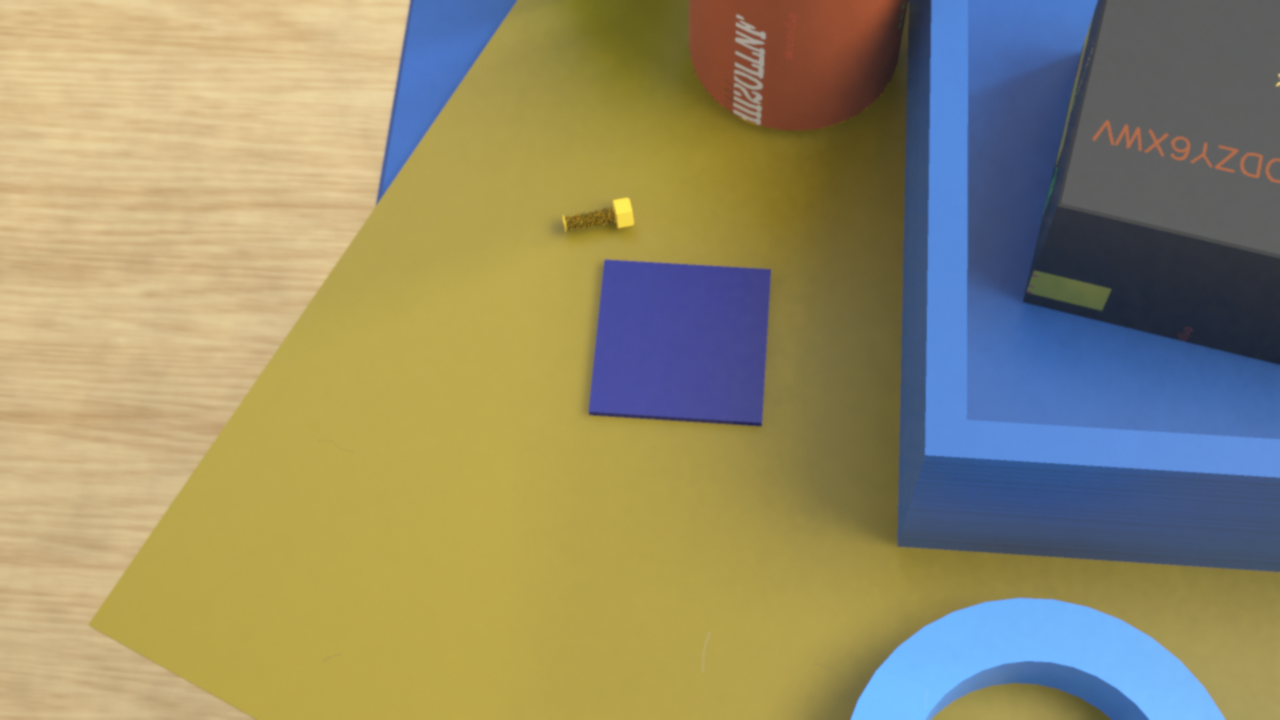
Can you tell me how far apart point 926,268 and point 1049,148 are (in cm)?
12.1

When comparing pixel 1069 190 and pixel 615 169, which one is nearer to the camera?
pixel 1069 190

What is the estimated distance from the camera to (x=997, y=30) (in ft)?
2.06

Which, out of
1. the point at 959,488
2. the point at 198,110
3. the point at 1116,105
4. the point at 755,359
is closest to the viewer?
the point at 959,488

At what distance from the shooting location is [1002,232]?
594 mm

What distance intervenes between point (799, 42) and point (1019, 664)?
20.4 cm

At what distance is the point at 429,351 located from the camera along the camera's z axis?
1.920 feet

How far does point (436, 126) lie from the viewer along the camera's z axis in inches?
24.51

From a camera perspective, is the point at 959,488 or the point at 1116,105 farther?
the point at 1116,105

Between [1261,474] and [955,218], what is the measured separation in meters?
0.11

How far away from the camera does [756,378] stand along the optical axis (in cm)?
57.4

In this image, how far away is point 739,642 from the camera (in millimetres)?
540

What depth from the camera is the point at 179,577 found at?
55.4 centimetres

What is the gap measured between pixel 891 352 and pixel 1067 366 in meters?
0.06

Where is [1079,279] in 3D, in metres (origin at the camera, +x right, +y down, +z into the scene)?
(0.138, -0.025, 0.559)

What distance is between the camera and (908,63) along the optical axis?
0.62 m

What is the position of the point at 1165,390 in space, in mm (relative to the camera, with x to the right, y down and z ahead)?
(168, 10, 568)
